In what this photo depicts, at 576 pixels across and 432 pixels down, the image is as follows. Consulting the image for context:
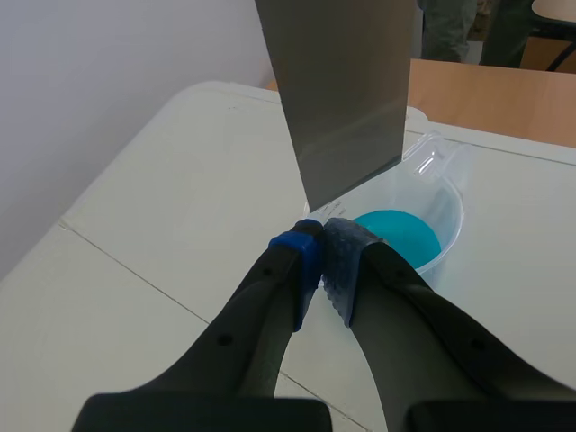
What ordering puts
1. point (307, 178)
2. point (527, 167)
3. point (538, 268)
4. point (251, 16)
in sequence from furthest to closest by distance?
point (251, 16) > point (527, 167) > point (538, 268) > point (307, 178)

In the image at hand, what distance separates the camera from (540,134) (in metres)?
0.57

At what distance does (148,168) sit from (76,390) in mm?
254

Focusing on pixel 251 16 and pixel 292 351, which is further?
pixel 251 16

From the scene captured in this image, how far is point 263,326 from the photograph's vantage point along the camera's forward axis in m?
0.07

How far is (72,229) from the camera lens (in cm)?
41.9

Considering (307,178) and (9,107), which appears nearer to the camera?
(307,178)

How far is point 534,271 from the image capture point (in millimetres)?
251

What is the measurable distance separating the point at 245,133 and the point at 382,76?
332mm

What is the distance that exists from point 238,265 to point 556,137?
56.1cm

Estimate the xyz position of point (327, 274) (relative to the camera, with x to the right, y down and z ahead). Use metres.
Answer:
(0.011, 0.016, 0.111)

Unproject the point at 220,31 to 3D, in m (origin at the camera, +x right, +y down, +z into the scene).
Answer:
(-0.144, -0.393, 0.717)

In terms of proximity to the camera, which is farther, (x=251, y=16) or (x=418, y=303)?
(x=251, y=16)

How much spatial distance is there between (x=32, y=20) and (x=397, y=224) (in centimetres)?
54.0

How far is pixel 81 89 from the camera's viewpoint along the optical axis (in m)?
0.54

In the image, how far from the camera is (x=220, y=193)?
1.255 ft

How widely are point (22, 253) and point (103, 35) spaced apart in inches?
14.14

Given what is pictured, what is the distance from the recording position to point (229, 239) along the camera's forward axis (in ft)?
1.13

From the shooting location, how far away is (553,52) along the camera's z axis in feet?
2.52

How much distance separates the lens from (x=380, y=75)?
4.35 inches

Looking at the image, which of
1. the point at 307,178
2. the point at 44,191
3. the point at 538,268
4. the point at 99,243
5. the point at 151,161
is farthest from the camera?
the point at 44,191

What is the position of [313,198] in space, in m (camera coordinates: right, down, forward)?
(0.008, -0.009, 0.133)

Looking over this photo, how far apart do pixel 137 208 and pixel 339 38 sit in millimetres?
367
